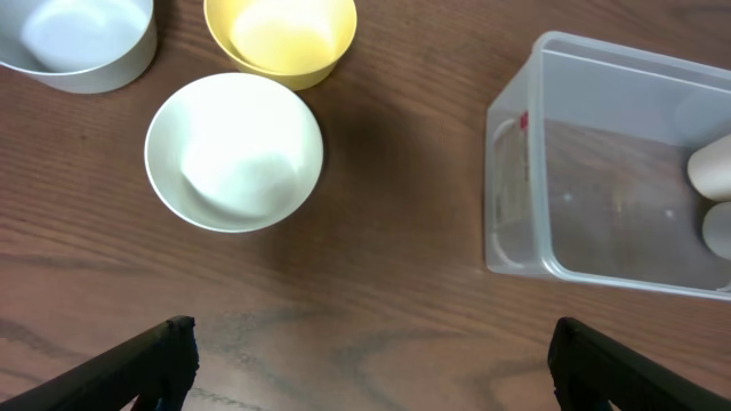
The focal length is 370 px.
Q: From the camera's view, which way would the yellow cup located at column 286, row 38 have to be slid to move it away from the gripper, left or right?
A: Left
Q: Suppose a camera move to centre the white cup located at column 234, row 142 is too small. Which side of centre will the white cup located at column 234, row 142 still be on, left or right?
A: Left
